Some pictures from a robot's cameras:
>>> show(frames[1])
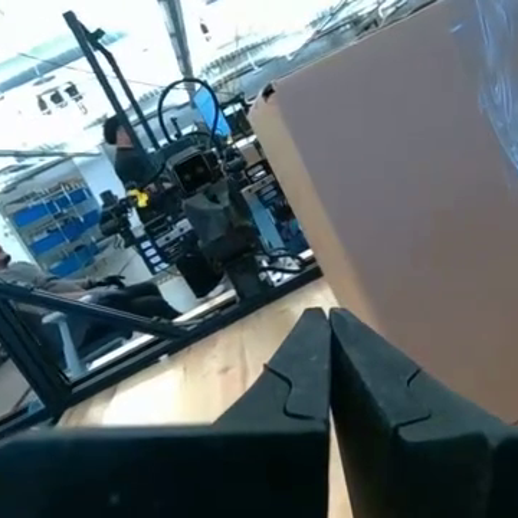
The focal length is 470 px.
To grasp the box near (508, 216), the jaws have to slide right.
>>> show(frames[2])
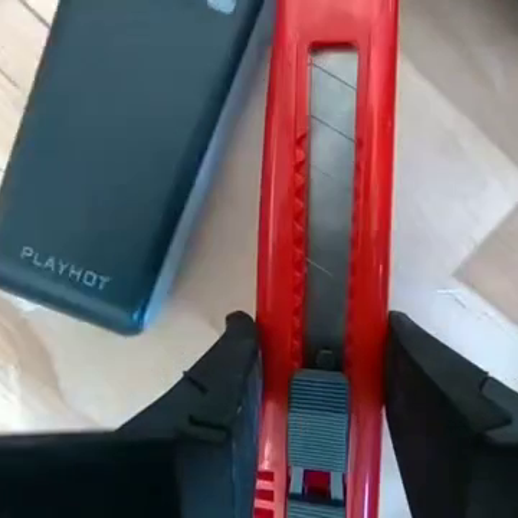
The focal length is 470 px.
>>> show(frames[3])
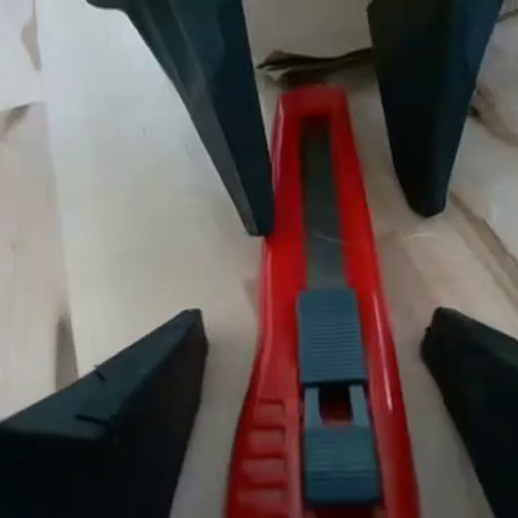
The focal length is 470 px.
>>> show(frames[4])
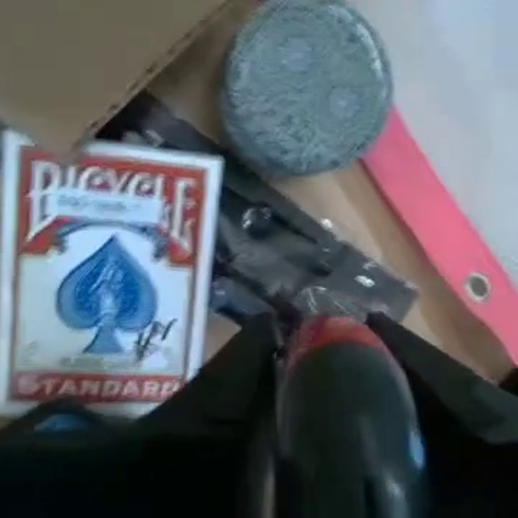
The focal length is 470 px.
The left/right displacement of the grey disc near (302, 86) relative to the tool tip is 0.6 cm to the left.
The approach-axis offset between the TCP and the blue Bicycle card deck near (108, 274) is 4.9 cm.
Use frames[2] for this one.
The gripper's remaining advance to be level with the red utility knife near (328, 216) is 0.6 cm.
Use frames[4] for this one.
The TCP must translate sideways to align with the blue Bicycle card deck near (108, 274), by 7.1 cm to the left.
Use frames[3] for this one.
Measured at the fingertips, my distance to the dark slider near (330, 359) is 1.9 cm.
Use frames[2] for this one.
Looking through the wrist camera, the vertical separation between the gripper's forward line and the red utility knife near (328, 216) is 2.8 cm up.
